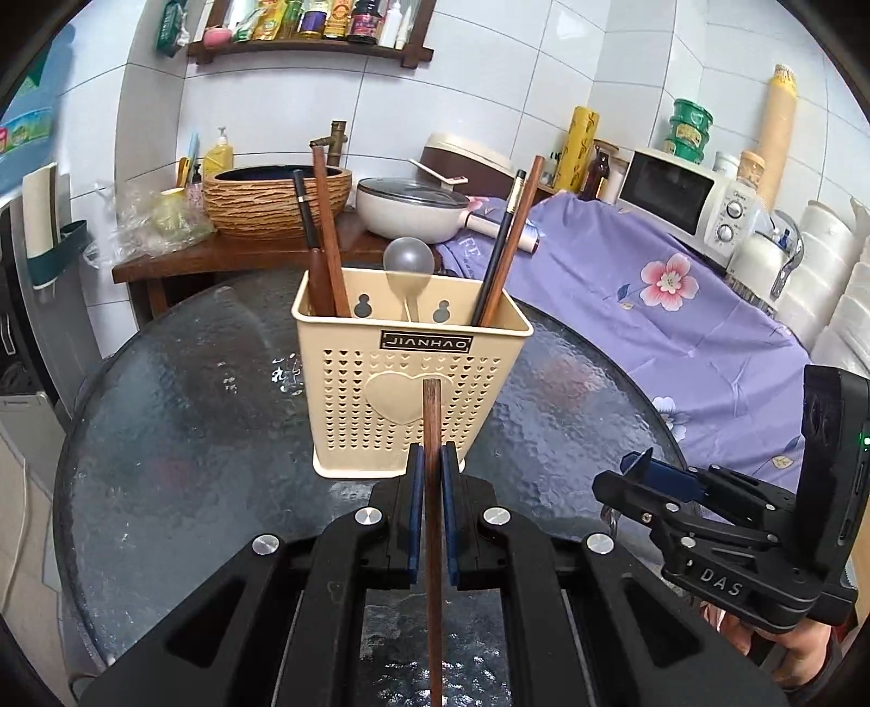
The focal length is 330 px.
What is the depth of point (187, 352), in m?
0.334
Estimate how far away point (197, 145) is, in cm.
65.9
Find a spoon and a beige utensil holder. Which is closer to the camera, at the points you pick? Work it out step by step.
Spoon: at (409, 261), depth ≈ 22.5 cm
Beige utensil holder: at (364, 366), depth ≈ 19.1 cm
Comparison: 19.1 < 22.5
Answer: beige utensil holder
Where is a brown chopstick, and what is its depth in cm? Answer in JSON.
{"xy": [533, 180], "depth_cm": 21.5}
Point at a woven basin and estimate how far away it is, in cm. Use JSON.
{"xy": [252, 202], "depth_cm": 54.9}
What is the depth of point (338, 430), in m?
0.228
